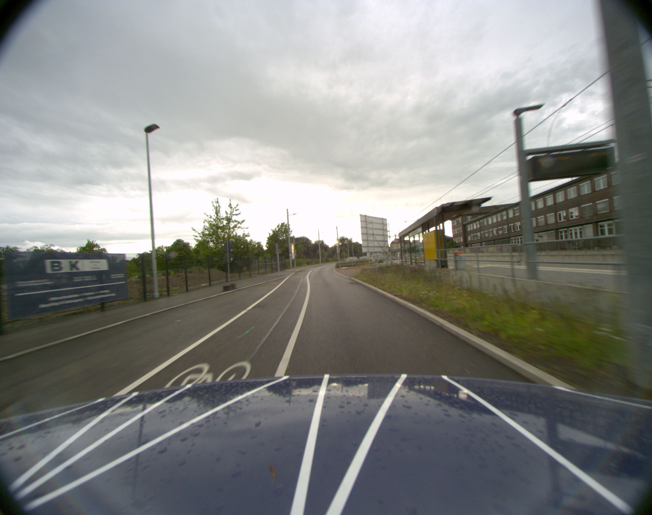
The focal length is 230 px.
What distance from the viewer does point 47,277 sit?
257 inches

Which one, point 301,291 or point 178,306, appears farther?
point 301,291

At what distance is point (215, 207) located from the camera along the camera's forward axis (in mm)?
38716

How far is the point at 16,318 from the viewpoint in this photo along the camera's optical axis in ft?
19.2

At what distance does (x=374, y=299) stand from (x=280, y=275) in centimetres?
1651

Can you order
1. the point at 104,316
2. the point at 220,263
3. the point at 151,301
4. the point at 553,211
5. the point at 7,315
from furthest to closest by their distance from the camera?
the point at 553,211 > the point at 220,263 > the point at 151,301 > the point at 104,316 > the point at 7,315

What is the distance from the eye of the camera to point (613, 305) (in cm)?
357

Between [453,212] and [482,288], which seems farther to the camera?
[453,212]

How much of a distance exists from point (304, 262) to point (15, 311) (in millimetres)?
52046

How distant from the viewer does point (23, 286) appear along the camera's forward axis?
19.7ft

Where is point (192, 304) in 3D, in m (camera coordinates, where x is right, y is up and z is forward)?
(-5.63, -1.85, 9.58)

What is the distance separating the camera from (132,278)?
9.30 metres

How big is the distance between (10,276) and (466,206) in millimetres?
16100

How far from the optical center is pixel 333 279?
1820 centimetres

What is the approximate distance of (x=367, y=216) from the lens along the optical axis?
18401 mm

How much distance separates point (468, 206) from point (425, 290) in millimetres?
5520

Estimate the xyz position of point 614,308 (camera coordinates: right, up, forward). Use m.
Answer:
(4.18, -0.70, 3.33)

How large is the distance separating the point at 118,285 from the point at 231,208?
33121 millimetres

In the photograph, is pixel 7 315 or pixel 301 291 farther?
pixel 301 291

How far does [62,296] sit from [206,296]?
5200 millimetres

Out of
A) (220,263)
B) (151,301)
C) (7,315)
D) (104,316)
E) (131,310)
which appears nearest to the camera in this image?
(7,315)

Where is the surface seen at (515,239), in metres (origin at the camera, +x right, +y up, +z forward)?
(49.60, 5.50, 60.42)

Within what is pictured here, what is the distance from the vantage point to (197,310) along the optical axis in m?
8.38
